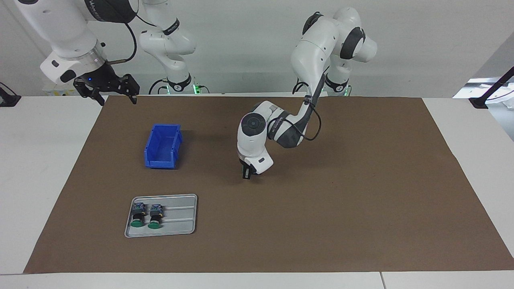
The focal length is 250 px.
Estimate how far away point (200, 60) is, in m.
1.78
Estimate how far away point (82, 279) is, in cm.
76.0
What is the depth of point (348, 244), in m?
0.84
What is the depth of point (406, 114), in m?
1.19
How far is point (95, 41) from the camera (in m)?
0.54
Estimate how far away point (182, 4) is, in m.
1.46
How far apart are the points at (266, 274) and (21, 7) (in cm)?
85.4
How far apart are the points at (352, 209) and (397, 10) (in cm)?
136.4
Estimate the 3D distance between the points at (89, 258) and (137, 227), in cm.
16.2
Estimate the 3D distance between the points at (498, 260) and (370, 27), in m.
1.41
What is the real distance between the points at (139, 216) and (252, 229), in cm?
39.5
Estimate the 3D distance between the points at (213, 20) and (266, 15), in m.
0.33
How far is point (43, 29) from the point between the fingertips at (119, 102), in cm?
28.6
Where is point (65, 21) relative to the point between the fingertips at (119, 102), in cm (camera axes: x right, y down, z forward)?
4.9, -10.5, -26.7
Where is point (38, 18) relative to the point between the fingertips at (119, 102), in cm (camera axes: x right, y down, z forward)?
1.9, -9.9, -29.0
